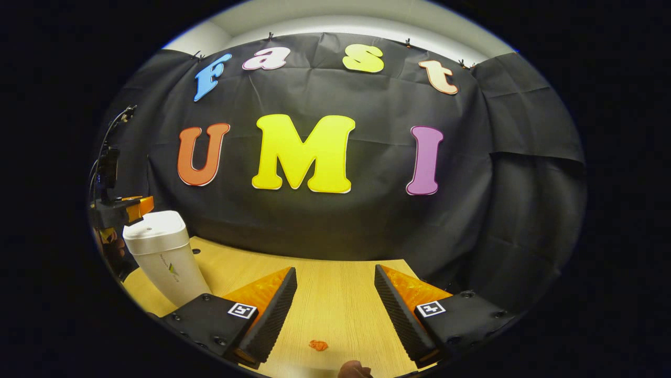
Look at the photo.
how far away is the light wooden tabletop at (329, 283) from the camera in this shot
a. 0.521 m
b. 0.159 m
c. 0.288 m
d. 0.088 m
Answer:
a.
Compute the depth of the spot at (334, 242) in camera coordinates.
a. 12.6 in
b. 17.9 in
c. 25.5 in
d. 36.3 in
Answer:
c.
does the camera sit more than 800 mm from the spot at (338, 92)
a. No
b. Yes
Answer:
a.
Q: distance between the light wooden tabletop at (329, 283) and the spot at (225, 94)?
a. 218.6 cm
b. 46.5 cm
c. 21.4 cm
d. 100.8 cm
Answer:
d.
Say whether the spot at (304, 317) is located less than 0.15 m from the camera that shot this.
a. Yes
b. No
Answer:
b.
